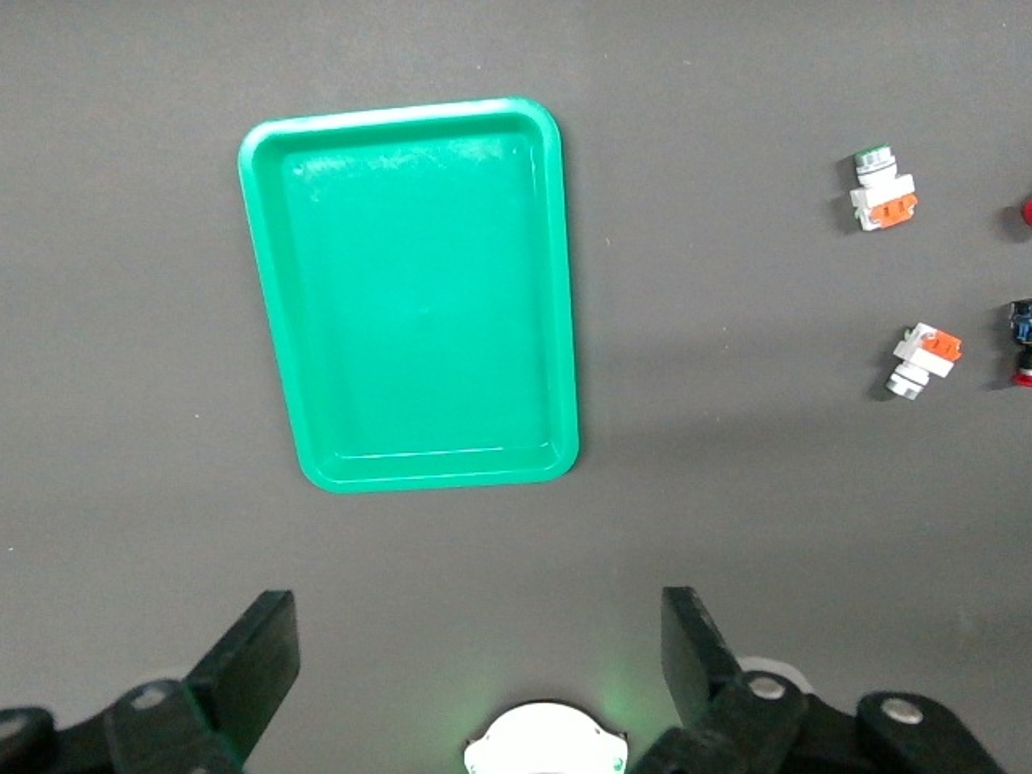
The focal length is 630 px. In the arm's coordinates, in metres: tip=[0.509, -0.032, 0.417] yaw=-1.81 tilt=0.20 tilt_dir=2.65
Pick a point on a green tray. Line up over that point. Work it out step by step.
Green tray: pixel (411, 291)
Spot straight below the gripper: (532, 331)
Error right in the picture ≈ -0.107 m
Error up in the picture ≈ 0.039 m
Picture right, in the arm's axes = (cos(yaw), sin(yaw)) = (cos(-1.81), sin(-1.81)) = (-0.237, -0.972)
Picture up, in the arm's axes = (-sin(yaw), cos(yaw)) = (0.972, -0.237)
Move = error right × picture right + error up × picture up = -0.107 × (-0.237, -0.972) + 0.039 × (0.972, -0.237) = (0.063, 0.095) m
Goal = tip + move = (0.509, -0.032) + (0.063, 0.095) = (0.572, 0.063) m
Distance to move = √(0.063² + 0.095²) = 0.114 m
Lined up before moving (within 0.02 m)? 0.114 ≥ 0.02, so no
